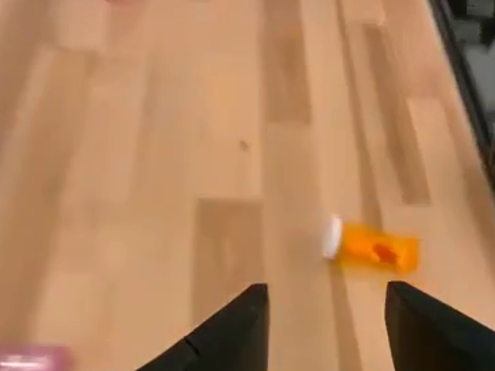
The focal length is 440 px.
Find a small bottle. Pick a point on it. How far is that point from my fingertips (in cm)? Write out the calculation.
Where the fingertips would meet: at (327, 303), depth ≈ 11.0 cm
Small bottle: at (356, 243), depth ≈ 30.3 cm
Ahead = object depth - fingertip depth = 30.3 - 11.0 = 19.3 cm
Right of the fingertips ≈ 3.8 cm
Down from the fingertips ≈ -0.8 cm
Straight-line distance = √(ahead² + right² + down²) = √(19.3² + 3.8² + (-0.8)²) = 19.7 cm
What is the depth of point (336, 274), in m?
0.295
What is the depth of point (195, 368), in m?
0.064
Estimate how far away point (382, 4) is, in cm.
45.7
